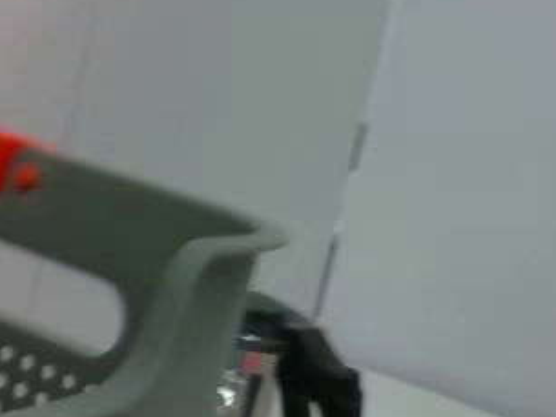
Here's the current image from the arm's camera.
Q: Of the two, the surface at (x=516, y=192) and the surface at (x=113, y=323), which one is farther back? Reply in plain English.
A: That's the surface at (x=516, y=192).
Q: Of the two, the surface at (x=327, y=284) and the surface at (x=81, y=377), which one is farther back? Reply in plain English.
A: That's the surface at (x=327, y=284).
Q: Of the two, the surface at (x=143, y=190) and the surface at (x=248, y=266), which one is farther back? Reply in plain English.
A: That's the surface at (x=143, y=190).
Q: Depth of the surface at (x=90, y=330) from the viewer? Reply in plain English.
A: Estimated at 69 centimetres.
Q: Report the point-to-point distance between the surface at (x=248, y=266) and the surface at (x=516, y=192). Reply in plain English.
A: Best guess: 63 centimetres.
